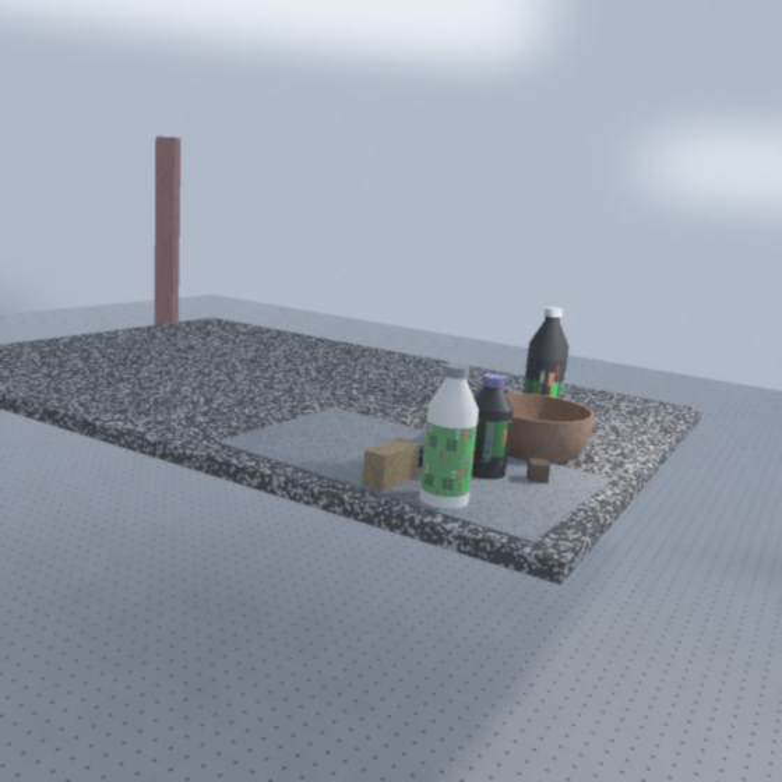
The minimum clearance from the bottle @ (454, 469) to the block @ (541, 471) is 12.1 cm.
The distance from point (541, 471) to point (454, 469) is 18.1 cm.
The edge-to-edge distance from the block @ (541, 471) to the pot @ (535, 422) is 5.0 cm.
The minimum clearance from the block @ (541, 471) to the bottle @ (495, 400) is 2.9 cm.
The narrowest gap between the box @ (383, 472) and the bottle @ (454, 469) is 4.0 cm.
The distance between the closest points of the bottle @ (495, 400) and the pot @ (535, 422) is 4.2 cm.
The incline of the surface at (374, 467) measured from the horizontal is 90°.
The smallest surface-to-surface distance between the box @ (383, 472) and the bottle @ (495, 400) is 7.3 cm.
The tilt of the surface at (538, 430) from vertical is 3°.
